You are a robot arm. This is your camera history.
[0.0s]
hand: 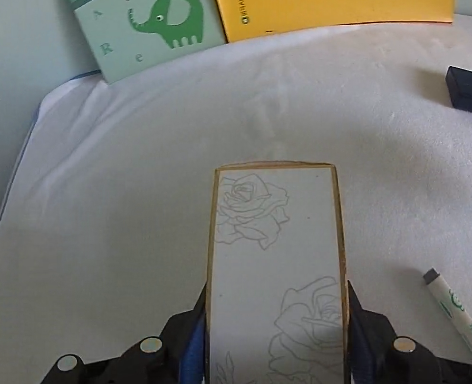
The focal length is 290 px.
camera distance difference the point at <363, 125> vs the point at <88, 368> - 0.160 meters
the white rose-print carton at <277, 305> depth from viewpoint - 0.090 meters
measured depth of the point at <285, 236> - 0.102 meters
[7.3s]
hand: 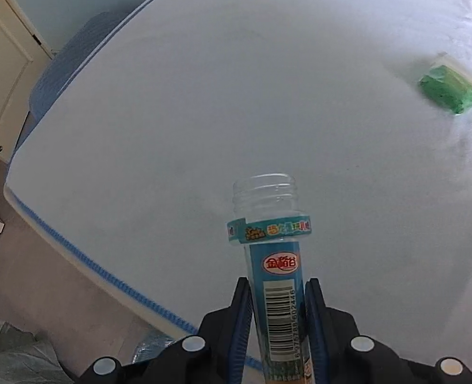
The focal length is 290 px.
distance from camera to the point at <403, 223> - 0.163 meters
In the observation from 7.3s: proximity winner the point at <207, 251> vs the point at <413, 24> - The point at <207, 251>
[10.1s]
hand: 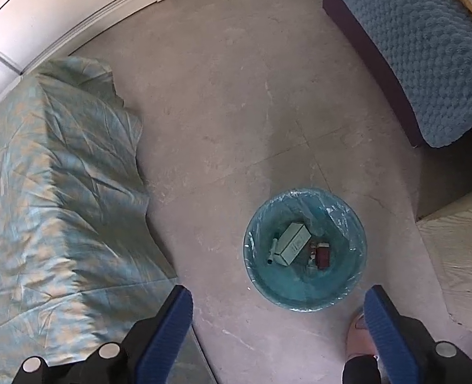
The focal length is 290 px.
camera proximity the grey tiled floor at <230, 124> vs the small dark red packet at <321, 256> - The small dark red packet
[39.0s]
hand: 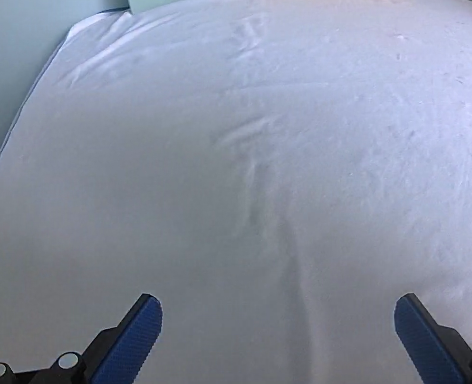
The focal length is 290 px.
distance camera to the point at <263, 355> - 0.167 meters
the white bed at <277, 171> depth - 0.233 meters
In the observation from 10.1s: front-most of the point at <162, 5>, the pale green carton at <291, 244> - The pale green carton at <291, 244>
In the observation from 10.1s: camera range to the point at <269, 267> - 0.673 meters
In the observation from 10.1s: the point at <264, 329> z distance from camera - 0.757 meters
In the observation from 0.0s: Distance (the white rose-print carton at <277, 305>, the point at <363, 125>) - 0.193 meters
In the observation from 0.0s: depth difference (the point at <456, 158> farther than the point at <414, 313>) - 0.044 meters
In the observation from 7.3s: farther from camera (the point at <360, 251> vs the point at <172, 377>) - The point at <360, 251>
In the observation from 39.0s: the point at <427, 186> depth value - 0.204 meters
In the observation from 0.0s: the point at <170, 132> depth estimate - 0.284 meters
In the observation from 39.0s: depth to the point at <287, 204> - 0.217 meters
